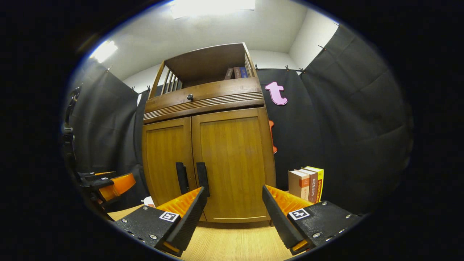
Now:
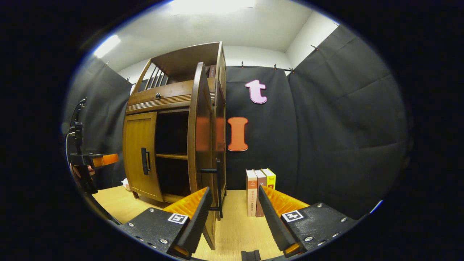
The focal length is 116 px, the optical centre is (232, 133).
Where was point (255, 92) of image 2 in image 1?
[275, 94]
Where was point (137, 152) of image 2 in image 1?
[166, 166]
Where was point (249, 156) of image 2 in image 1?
[280, 158]
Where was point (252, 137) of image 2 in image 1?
[279, 139]
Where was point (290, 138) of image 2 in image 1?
[314, 136]
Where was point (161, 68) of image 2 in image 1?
[174, 72]
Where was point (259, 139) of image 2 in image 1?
[287, 139]
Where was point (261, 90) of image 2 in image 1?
[280, 91]
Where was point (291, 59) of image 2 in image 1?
[297, 59]
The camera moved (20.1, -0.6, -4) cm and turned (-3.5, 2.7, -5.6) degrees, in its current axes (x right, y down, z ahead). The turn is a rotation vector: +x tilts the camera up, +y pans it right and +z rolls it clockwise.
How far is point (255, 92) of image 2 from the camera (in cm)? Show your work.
Same point in image 1: (275, 94)
Lens distortion: too large to triangulate
Depth ≈ 112.8 cm
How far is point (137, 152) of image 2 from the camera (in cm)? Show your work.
Same point in image 1: (166, 166)
Lens distortion: too large to triangulate
Depth ≈ 47.7 cm
